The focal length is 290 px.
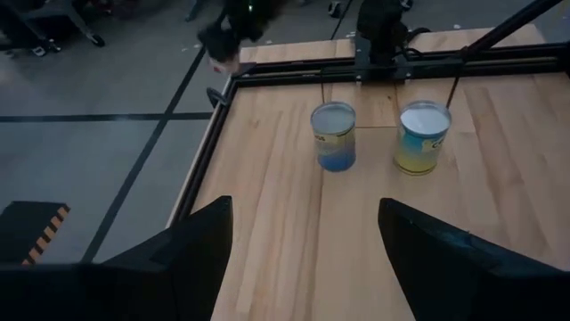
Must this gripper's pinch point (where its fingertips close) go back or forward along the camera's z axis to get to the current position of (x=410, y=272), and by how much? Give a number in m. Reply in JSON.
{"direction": "back", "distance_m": 0.023}

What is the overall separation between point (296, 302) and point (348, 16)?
2781mm

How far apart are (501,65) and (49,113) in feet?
10.39

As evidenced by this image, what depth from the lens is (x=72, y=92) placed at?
8.690ft

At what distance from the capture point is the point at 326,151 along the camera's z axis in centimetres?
47.1

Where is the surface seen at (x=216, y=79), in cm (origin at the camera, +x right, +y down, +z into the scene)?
(-57.8, -69.1, 237.5)

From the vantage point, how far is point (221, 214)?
8.7cm

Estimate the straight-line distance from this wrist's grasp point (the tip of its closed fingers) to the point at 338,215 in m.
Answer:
0.38

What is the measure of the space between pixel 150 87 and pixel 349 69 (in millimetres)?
2247

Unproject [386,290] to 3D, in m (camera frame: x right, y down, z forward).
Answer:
(0.140, 0.177, 0.401)

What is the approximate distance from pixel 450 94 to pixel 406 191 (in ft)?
0.90

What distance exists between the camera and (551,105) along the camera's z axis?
551mm

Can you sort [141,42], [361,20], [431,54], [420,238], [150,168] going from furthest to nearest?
[141,42] > [150,168] > [431,54] > [361,20] > [420,238]

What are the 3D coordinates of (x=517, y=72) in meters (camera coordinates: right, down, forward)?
(0.498, -0.197, 0.617)

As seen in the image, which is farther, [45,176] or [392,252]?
[45,176]

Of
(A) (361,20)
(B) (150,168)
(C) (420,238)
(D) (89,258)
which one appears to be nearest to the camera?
(C) (420,238)

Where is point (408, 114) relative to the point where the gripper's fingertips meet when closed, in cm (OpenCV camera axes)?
(16.9, -9.1, 31.4)

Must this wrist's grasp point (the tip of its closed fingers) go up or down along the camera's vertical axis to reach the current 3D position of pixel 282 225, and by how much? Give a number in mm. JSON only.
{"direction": "down", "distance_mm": 87}

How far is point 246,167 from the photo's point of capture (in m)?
0.59

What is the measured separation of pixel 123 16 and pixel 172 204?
3.09 m

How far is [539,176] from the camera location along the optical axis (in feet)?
1.54

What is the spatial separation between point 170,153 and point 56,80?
75.28 inches

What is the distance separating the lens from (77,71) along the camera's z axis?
2.88 metres

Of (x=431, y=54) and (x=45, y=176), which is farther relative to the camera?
(x=45, y=176)

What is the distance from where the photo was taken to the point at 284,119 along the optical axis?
65.8cm

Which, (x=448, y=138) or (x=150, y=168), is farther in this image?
(x=150, y=168)

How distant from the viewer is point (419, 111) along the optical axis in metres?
0.42
